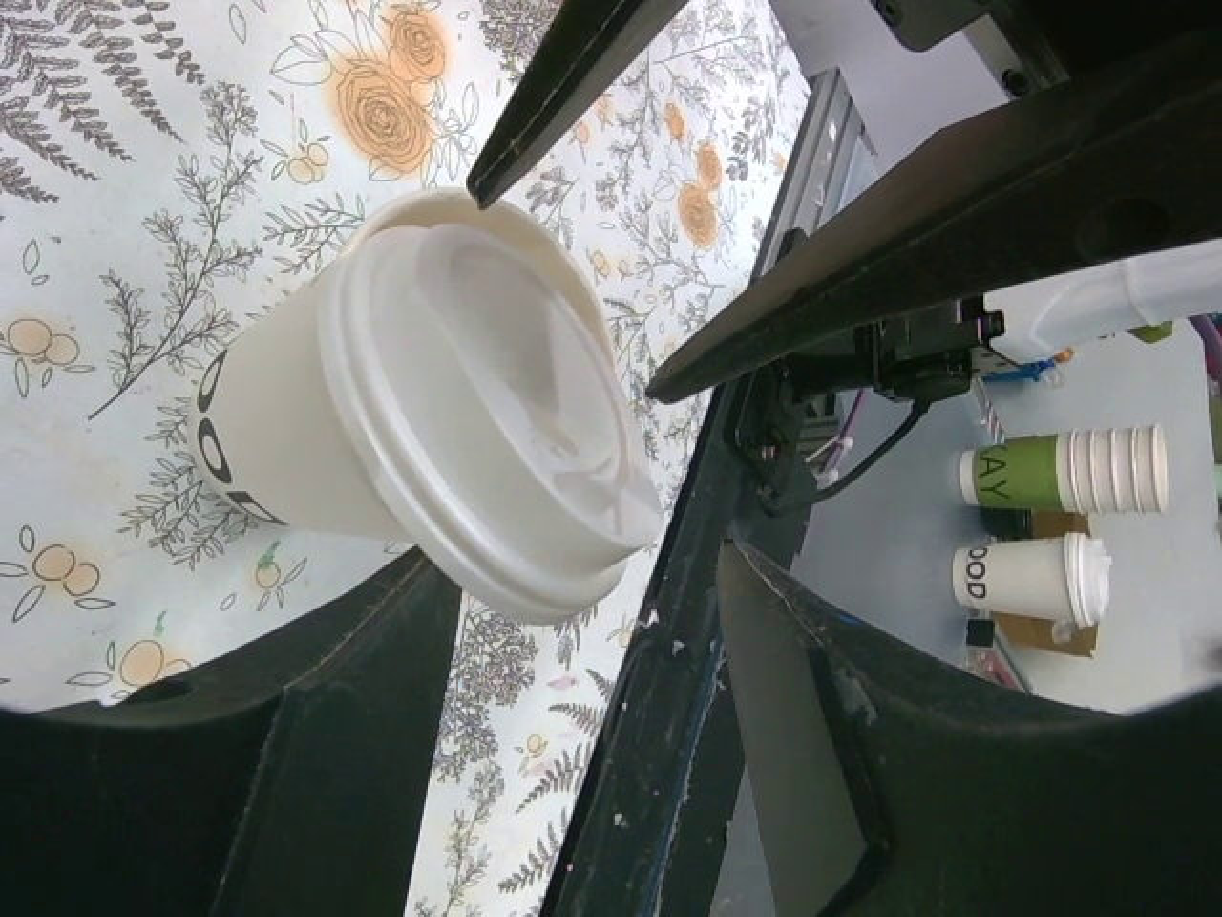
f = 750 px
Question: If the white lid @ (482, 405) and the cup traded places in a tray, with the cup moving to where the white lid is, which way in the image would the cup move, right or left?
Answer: left

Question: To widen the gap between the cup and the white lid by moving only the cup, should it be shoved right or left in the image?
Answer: right

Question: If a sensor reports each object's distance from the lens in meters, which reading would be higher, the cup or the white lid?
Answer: the cup

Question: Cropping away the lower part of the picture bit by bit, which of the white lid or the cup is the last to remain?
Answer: the white lid

